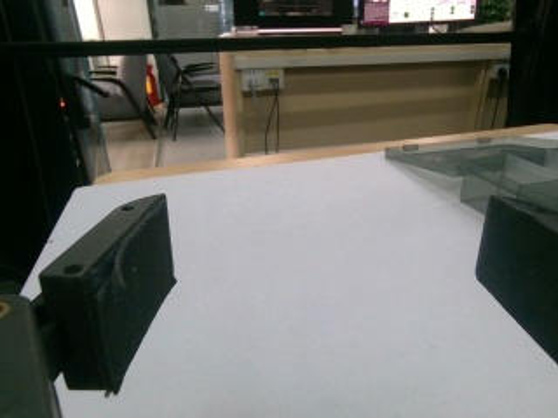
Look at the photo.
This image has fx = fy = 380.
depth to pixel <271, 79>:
1294 millimetres
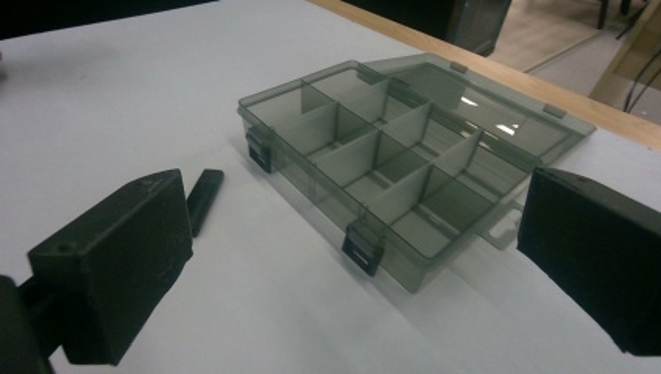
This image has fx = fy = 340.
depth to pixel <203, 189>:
247 millimetres
